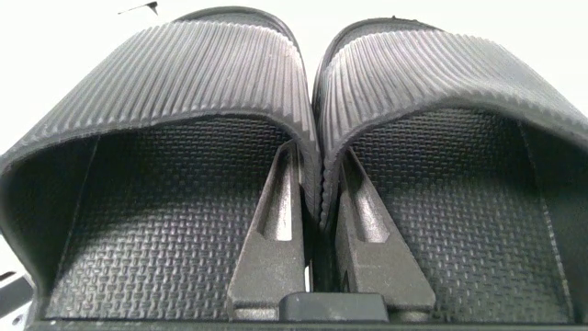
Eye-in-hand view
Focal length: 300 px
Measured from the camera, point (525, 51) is 43.5 centimeters away.
